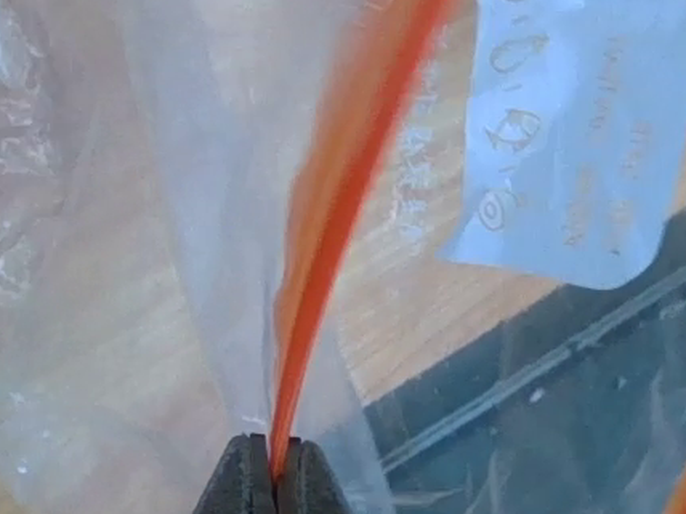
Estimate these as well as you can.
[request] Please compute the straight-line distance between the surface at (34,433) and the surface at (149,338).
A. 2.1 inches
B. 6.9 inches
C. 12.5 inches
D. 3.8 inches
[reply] A
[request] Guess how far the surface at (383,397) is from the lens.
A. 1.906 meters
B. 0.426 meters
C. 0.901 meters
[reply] B
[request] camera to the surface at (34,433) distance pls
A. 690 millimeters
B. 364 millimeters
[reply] B
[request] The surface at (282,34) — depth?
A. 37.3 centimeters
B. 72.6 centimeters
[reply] A
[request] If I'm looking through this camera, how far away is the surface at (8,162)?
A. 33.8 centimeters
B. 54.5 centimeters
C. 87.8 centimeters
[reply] A
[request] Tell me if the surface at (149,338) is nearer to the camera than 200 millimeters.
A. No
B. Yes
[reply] A
